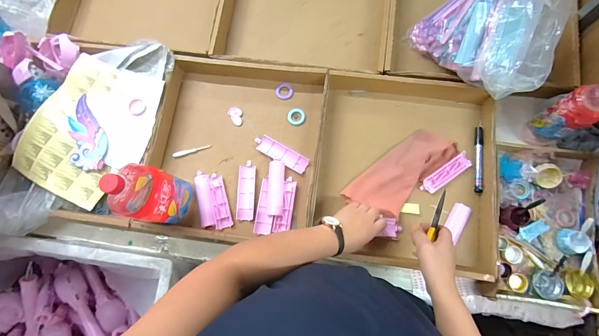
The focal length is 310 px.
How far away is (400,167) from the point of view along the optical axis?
63.1cm

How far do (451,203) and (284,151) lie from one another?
0.359m

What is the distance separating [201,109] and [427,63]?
516 mm

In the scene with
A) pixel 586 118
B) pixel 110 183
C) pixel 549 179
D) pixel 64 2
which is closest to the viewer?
pixel 110 183

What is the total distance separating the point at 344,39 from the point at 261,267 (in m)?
0.554

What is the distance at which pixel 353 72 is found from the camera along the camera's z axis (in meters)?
0.653

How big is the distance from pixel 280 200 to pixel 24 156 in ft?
1.756

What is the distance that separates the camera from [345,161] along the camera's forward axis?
67.9 centimetres

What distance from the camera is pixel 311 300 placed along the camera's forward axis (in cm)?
30.3

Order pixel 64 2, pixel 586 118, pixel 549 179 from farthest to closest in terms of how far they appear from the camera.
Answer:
pixel 64 2, pixel 549 179, pixel 586 118

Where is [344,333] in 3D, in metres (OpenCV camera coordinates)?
(0.037, 0.137, 0.256)

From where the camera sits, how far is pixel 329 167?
66.7 centimetres

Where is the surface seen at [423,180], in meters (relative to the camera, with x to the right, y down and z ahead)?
(0.254, 0.025, 0.633)

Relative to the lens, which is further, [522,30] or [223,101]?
[223,101]

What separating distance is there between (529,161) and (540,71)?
0.187 meters

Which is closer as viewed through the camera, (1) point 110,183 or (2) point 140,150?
(1) point 110,183

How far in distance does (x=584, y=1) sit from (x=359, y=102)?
501 mm

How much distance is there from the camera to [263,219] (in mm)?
630

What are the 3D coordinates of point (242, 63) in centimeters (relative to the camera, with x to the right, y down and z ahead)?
(-12.4, -22.9, 67.5)

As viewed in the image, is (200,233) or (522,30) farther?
(200,233)

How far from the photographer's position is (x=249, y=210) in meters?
0.643

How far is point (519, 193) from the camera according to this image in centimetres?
62.0

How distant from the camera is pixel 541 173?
0.617m
